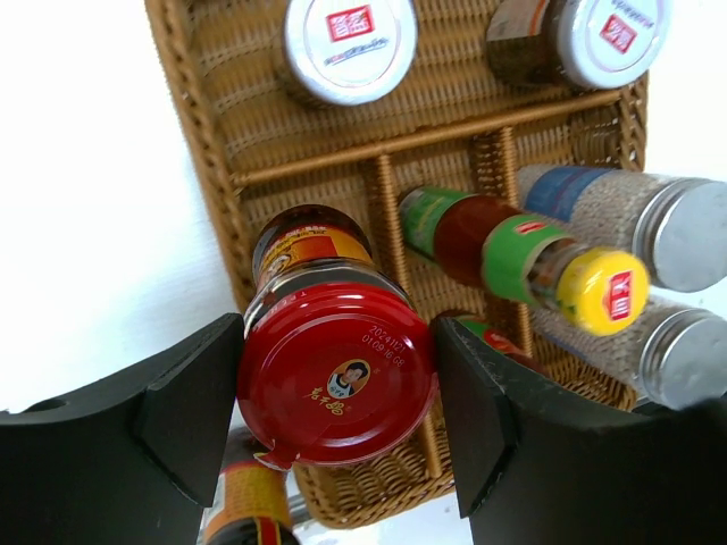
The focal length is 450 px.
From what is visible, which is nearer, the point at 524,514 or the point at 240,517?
the point at 524,514

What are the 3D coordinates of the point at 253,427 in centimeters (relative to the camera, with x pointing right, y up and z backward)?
(-3.2, -4.8, -14.2)

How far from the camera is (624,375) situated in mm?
265

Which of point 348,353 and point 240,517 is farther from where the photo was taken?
point 240,517

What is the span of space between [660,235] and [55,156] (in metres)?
0.343

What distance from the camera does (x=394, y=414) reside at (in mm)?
148

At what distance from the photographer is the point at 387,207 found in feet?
0.911

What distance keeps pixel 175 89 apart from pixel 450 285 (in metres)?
0.242

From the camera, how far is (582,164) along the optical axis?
0.352 meters

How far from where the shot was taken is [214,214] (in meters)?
0.250

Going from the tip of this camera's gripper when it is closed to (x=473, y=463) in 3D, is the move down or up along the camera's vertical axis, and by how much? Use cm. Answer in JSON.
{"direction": "down", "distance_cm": 2.5}

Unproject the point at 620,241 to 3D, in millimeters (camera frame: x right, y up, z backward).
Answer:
(140, 19, -234)

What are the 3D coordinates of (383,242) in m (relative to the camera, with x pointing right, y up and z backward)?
(0.019, 0.024, -0.307)

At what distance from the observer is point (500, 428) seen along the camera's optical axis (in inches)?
3.15

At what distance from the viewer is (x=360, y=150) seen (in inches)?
10.24

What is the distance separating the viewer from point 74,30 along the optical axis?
25.8 centimetres

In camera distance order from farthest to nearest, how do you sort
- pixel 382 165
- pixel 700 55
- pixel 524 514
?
pixel 700 55 → pixel 382 165 → pixel 524 514

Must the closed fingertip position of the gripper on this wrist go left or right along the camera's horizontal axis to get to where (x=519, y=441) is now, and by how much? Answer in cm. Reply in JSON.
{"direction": "right", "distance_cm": 3.2}

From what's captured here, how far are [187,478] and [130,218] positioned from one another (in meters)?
0.238

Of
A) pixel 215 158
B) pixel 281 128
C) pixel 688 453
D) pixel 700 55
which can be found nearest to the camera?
pixel 688 453

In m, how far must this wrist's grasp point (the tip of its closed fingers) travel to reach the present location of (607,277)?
0.098

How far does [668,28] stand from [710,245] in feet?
0.398

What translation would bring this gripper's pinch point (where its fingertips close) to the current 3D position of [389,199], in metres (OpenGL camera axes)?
(0.026, 0.065, -0.126)

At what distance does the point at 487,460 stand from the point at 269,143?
10.20 inches

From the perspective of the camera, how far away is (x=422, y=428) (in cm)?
33.6

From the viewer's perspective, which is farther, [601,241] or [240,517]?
[240,517]

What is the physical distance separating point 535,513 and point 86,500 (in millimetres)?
68
